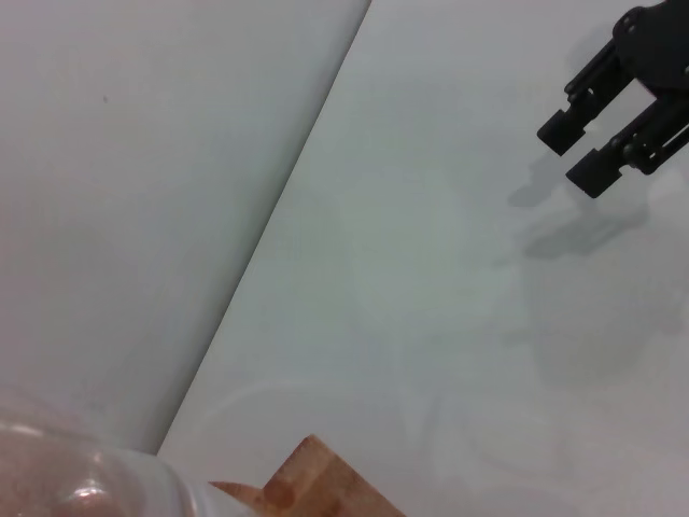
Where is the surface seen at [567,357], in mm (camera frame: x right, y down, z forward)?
(115, 48, 330)

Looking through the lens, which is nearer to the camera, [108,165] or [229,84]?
[108,165]

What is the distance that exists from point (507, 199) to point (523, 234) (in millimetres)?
27

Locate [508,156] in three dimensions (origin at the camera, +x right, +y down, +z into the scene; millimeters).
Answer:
(106, -65, 408)

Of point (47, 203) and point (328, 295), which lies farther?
point (328, 295)

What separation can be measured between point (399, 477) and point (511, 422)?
0.062 meters

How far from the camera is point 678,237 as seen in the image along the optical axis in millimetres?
342

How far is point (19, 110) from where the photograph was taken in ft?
0.961

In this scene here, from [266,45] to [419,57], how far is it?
0.387 feet

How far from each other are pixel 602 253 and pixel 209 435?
24.1cm

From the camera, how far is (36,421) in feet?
1.041

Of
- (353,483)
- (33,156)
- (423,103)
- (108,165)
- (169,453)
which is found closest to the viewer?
(353,483)

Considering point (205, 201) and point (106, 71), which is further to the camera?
point (205, 201)

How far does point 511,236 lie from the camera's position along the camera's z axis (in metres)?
0.378

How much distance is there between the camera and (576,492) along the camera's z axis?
0.297 m

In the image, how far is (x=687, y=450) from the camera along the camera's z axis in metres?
0.290

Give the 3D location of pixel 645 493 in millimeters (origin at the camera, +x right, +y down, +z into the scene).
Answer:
(133, 101, 287)

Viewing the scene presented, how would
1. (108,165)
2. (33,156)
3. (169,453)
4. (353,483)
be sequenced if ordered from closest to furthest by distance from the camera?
(353,483)
(33,156)
(108,165)
(169,453)

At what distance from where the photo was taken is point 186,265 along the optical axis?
392mm

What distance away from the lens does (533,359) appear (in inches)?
13.21

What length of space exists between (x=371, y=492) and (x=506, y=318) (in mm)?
144

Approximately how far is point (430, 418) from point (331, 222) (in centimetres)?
15.1

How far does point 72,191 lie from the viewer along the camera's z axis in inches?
12.60
